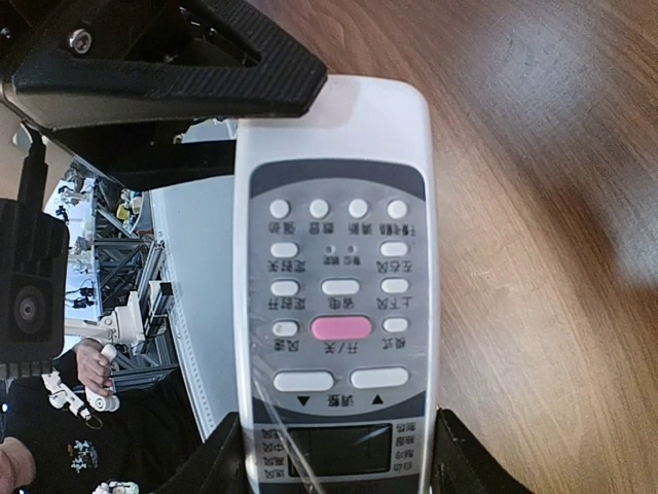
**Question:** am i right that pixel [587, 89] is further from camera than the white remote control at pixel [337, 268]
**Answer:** yep

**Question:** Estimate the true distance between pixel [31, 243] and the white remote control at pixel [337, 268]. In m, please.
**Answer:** Straight line: 0.098 meters.

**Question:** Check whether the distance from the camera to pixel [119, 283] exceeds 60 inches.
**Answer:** yep

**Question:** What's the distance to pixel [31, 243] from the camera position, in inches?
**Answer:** Approximately 3.2 inches.

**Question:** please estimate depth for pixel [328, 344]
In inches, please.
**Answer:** 3.2 inches.

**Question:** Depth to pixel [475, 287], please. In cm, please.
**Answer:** 21.2 centimeters.

